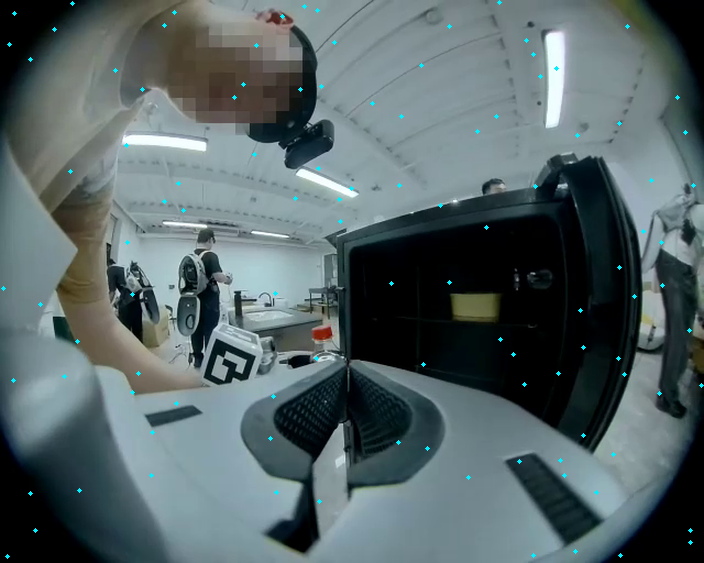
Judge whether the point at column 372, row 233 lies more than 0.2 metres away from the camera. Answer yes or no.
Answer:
Yes
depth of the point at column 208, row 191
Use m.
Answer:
It's roughly 2.88 metres from the lens.
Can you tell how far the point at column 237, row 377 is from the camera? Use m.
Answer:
0.16 metres or so.
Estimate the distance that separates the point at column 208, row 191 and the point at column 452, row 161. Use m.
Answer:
The distance is about 5.14 metres.
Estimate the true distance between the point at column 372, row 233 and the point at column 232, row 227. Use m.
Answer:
About 5.96 metres apart.
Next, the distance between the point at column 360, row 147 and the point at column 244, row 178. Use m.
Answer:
It comes to 2.31 metres.
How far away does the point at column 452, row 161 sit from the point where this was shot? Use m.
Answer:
2.31 metres or so.
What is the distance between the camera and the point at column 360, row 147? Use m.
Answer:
2.21 metres, roughly.
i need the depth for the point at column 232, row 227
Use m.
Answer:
That's 4.58 metres.
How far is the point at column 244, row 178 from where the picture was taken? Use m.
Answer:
It's about 2.68 metres away.
